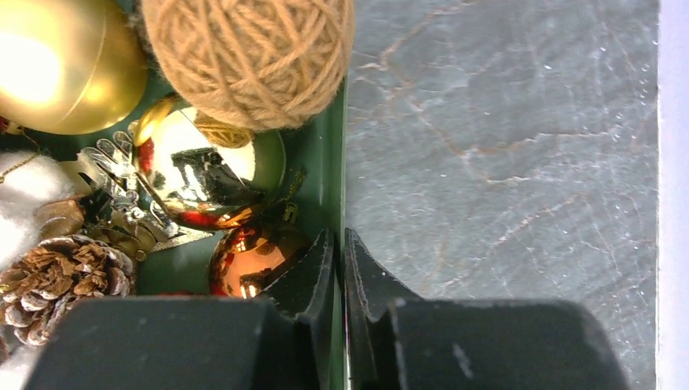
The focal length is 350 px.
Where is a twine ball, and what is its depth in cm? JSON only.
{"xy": [252, 57], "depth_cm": 9.5}
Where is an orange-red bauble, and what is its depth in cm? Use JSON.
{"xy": [247, 264], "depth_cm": 14.1}
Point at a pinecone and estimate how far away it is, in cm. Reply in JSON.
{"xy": [65, 279], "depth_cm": 12.9}
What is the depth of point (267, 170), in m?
0.143
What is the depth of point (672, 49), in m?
0.203
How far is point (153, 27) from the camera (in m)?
0.092
